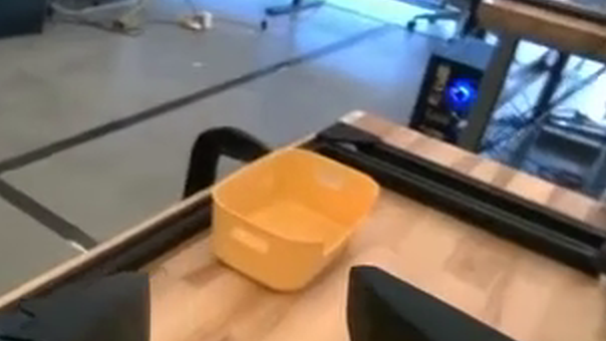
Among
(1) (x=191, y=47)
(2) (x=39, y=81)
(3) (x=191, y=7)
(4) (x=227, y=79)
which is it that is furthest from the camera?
(3) (x=191, y=7)

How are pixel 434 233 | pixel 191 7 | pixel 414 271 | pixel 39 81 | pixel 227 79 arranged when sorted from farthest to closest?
pixel 191 7
pixel 227 79
pixel 39 81
pixel 434 233
pixel 414 271

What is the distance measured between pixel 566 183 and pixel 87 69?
7.053 ft

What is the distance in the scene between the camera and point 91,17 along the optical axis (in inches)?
145.61

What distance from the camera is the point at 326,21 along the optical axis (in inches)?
186.28

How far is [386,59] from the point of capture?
4.186 meters

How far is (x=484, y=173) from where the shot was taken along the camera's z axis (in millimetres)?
842

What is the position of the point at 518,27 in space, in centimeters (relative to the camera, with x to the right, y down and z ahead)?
(56.9, -38.8, 189.4)

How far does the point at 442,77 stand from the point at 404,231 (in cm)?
216.8

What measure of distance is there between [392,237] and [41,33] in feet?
10.684

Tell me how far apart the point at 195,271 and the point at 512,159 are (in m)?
2.384

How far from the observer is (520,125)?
2854mm

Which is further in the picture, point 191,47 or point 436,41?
point 436,41

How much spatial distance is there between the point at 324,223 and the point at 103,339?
1.811ft

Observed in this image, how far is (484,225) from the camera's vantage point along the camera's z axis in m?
0.710

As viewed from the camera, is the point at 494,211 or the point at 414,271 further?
the point at 494,211

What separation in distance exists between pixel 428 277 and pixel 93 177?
181.3 cm

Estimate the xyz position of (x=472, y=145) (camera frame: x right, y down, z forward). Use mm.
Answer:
(499, -75, 2093)

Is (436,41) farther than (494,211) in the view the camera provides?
Yes

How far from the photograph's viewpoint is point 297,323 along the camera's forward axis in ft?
1.649

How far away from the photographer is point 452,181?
0.767 meters

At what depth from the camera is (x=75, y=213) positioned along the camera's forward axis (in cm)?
197.8

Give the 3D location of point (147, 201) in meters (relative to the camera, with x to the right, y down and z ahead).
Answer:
(-0.526, 0.104, 2.139)
